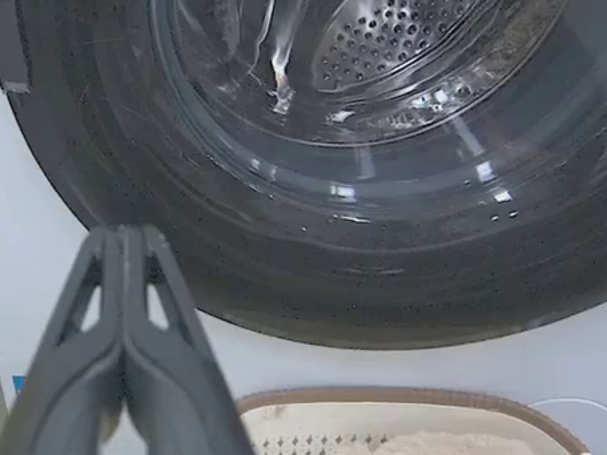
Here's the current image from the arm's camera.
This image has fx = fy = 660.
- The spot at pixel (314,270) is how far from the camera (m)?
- Approx. 0.484 m
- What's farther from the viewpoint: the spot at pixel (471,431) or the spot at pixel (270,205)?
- The spot at pixel (471,431)
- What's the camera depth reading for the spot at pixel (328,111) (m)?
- Approx. 0.496 m
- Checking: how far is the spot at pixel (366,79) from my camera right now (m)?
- Approx. 0.490 m
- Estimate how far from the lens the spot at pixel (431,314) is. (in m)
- Approx. 0.507 m
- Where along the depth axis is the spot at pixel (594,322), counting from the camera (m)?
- Approx. 0.568 m
